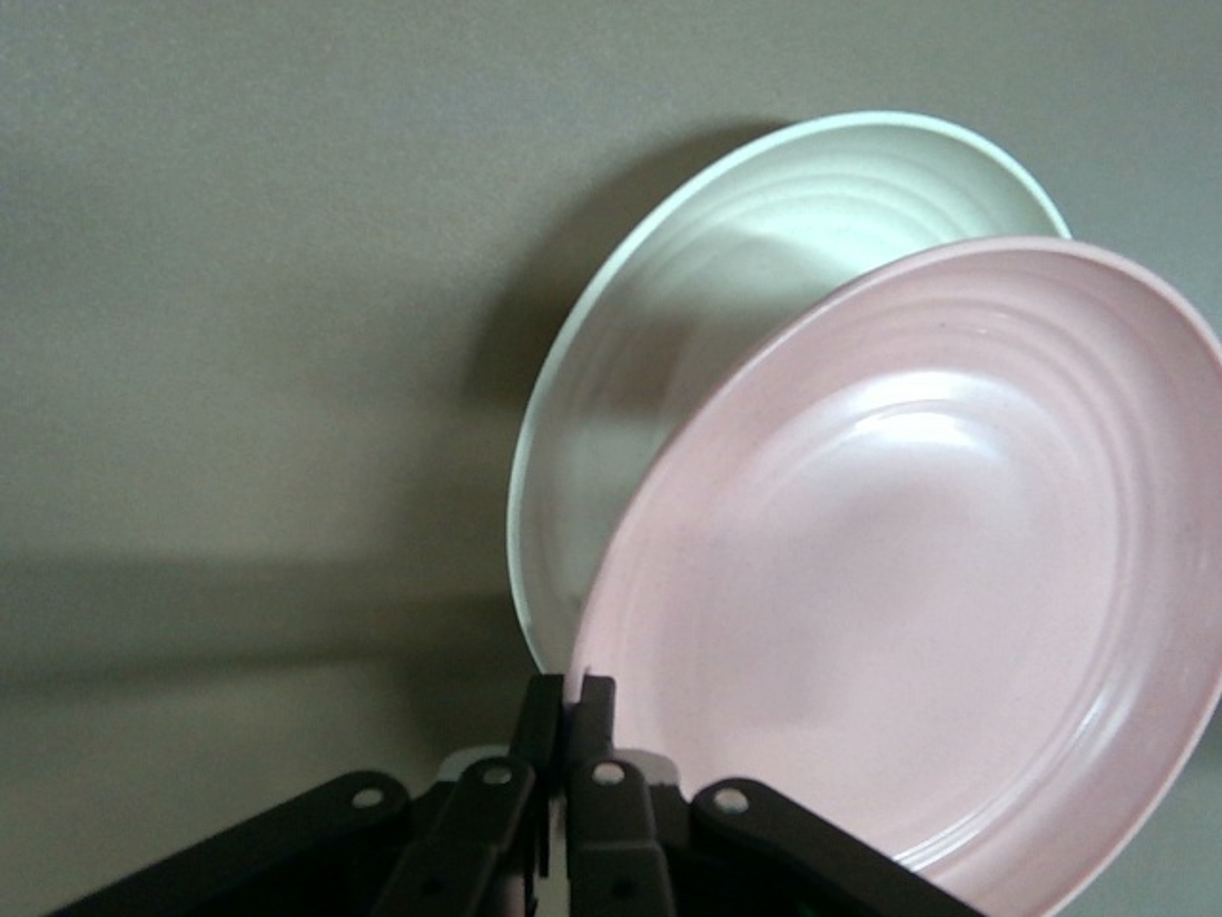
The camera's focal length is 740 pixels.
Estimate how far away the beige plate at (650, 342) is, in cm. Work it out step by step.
Real size ≈ 15.3 cm
Opposite edges: (508, 526), (969, 131)
Apparent size = √((969 − 508)² + (526 − 131)²) = 607 px
Distance = focal length × real size ÷ apparent size = 740 × 15.3 ÷ 607 = 18.7 cm
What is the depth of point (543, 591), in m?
0.190
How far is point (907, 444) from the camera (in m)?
0.176
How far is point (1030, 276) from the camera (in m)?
0.167
